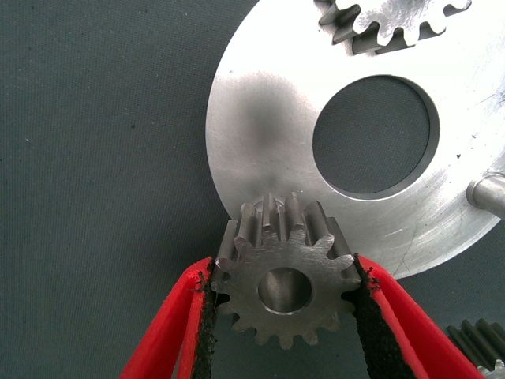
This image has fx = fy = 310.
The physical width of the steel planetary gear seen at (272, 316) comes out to 1.5 inches.
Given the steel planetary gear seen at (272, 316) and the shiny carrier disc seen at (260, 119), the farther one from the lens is the shiny carrier disc.
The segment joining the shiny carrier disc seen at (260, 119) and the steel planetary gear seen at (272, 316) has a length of 2.9 inches.
